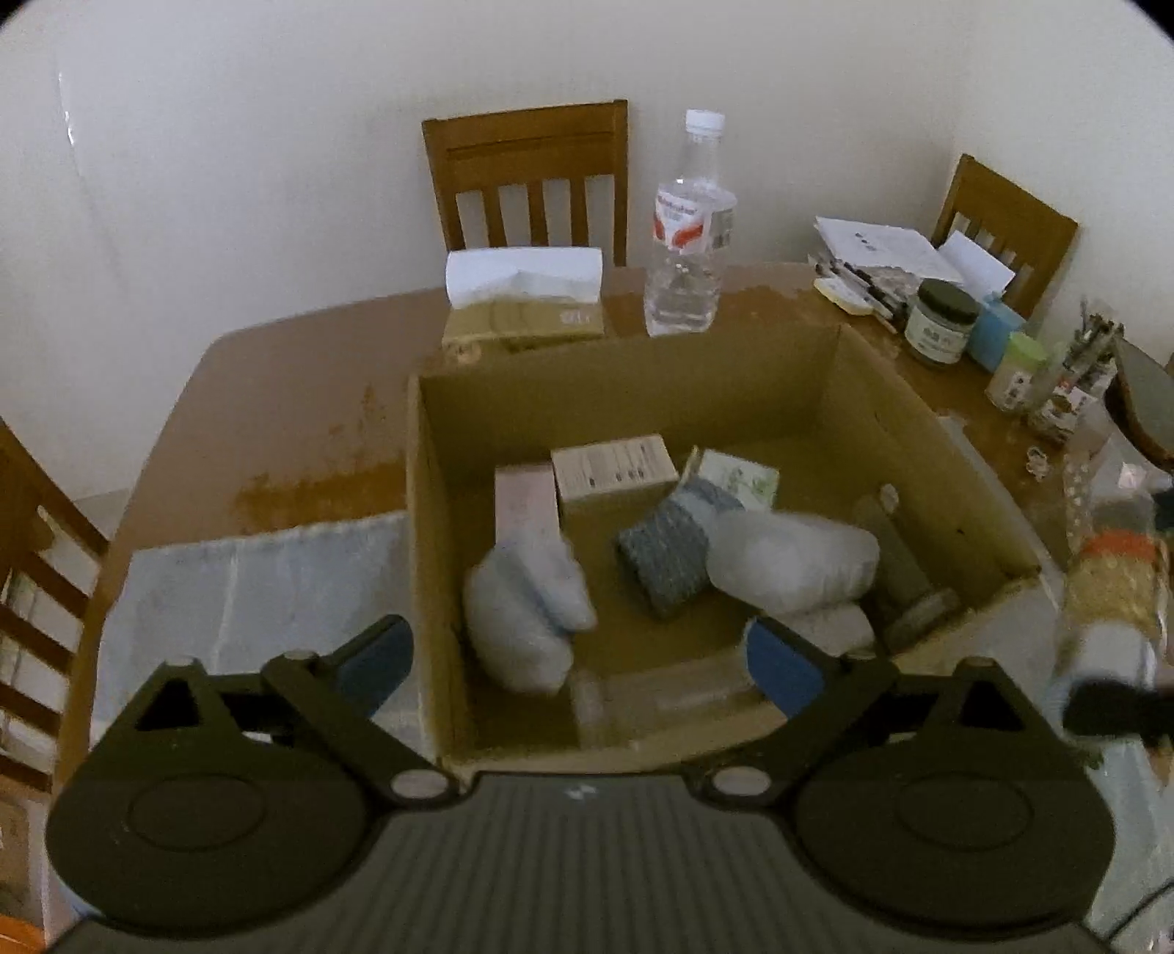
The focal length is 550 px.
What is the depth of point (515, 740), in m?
0.260
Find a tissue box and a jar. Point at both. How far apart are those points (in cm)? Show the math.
Tissue box: pixel (483, 329), depth ≈ 41.7 cm
Jar: pixel (943, 316), depth ≈ 43.9 cm
Difference in the image plane ≈ 44.3 cm
Depth difference = 43.9 - 41.7 = 2.2 cm
Distance = sqrt(difference in the image plane^2 + depth difference^2) = sqrt(44.3^2 + 2.2^2) = 44.4 cm
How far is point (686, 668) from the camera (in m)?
0.265
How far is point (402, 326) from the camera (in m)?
0.532
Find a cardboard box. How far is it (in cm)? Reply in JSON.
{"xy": [797, 398], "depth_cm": 37.5}
